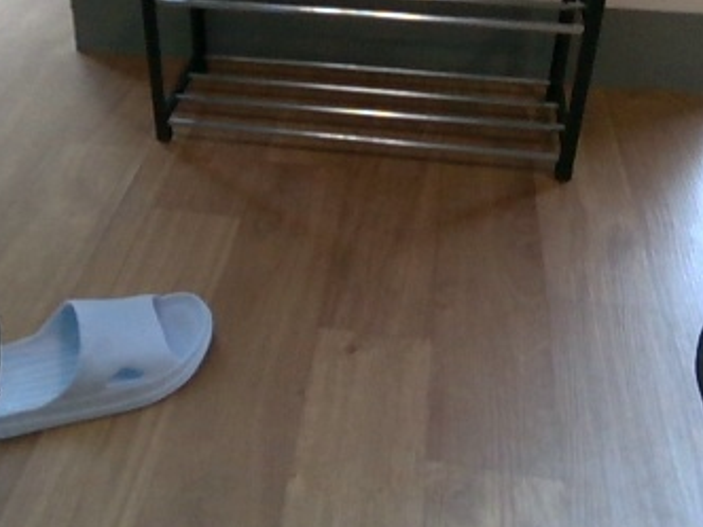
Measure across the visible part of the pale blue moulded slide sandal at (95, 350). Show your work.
True size ~ 10.3 cm
Endpoints: (84, 301), (109, 413)
Size in the image = sqrt((109 - 84)**2 + (413 - 301)**2) = 115 px
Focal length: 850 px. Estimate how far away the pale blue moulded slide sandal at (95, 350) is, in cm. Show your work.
Depth = focal length * true size / size in the image = 850 * 10.3 / 115 = 76.1 cm
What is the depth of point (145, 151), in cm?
105.9
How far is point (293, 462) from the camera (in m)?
0.68
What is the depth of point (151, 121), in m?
1.12
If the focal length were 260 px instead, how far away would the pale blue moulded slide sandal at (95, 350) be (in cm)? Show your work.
Depth = focal length * true size / size in the image = 260 * 10.3 / 115 = 23.3 cm
